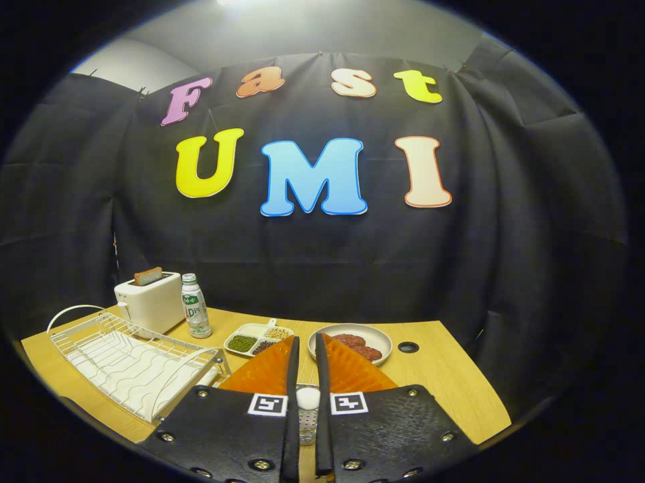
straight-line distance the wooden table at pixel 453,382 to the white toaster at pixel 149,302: 72.1 cm
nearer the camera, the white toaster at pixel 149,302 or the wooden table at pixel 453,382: the wooden table
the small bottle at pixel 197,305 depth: 46.0 cm
